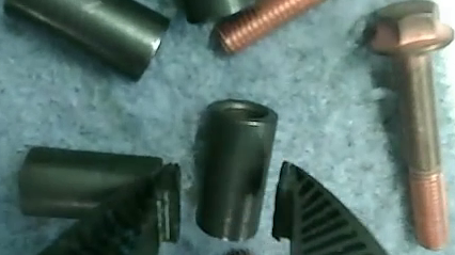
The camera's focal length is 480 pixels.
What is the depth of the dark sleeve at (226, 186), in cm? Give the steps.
Real size ≈ 3.7 cm
Edges: (217, 238), (242, 101)
Size in pixels = √((242 - 217)² + (238 - 101)²) = 139 px
Distance from the camera = focal length · real size / size in pixels = 480 · 3.7 / 139 = 12.8 cm
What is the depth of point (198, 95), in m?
0.129
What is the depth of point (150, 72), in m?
0.126
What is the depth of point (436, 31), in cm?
11.4
